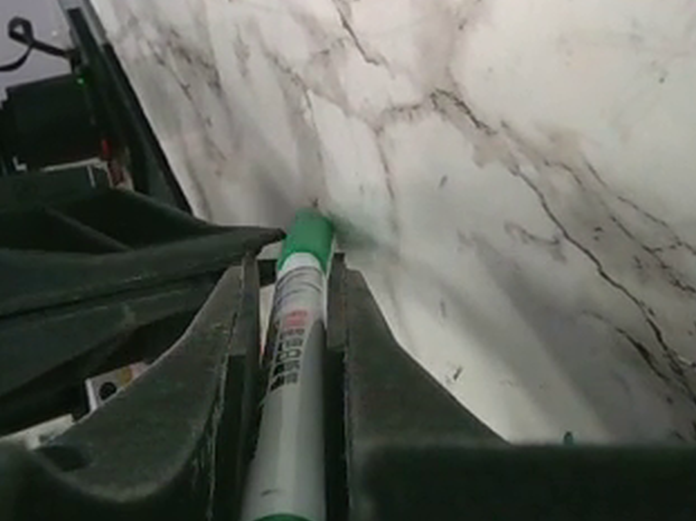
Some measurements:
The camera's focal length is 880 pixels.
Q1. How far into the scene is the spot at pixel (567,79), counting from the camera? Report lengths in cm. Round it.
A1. 12 cm

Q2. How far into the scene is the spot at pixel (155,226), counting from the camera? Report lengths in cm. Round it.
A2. 24 cm

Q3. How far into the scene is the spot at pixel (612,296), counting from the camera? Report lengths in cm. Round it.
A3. 12 cm

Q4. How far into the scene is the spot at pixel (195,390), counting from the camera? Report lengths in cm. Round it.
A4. 10 cm

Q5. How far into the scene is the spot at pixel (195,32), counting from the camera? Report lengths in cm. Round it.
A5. 31 cm

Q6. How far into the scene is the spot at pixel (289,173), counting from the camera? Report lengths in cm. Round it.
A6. 25 cm

